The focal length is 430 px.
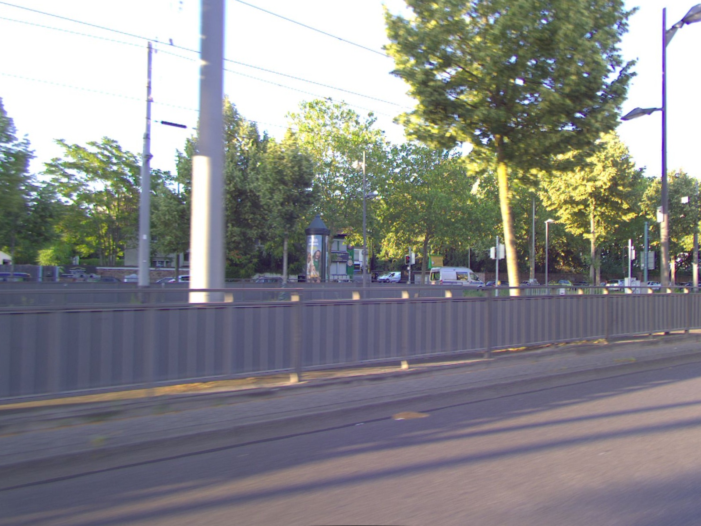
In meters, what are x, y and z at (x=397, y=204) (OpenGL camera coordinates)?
(4.78, 5.72, -44.02)

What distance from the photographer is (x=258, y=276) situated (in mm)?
17207

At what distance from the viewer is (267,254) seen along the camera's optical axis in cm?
4769

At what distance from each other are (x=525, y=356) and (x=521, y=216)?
49263 mm

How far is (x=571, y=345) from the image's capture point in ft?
22.5

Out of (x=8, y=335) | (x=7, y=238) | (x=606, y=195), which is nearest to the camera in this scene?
(x=8, y=335)

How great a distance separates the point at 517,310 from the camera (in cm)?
635

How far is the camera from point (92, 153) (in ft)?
124

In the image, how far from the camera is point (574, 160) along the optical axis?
7487mm

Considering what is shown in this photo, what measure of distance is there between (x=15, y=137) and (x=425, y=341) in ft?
46.1

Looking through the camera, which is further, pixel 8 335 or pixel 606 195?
pixel 606 195

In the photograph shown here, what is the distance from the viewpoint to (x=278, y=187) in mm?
16628

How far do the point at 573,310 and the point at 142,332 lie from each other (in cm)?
636

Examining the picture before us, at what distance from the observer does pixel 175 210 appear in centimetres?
2503

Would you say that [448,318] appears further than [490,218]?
No

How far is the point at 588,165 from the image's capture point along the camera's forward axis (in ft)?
23.7

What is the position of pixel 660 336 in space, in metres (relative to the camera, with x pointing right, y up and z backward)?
(5.94, -1.35, -8.09)

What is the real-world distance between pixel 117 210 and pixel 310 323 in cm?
4084

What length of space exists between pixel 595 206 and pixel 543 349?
23.7 metres

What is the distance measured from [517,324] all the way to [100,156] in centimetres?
4450

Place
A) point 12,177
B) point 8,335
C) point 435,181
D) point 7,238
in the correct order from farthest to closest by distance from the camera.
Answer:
point 435,181 → point 7,238 → point 12,177 → point 8,335

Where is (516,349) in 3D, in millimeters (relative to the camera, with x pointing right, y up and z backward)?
(2481, -1242, -6370)

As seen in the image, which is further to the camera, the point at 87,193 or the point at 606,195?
the point at 87,193
